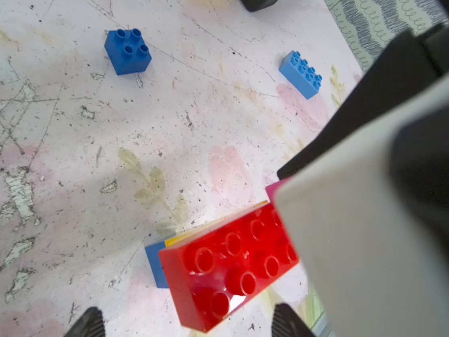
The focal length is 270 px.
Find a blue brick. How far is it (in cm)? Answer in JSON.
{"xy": [126, 47], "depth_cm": 24.4}
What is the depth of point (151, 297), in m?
0.21
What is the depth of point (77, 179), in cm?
20.9
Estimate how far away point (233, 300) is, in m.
0.11
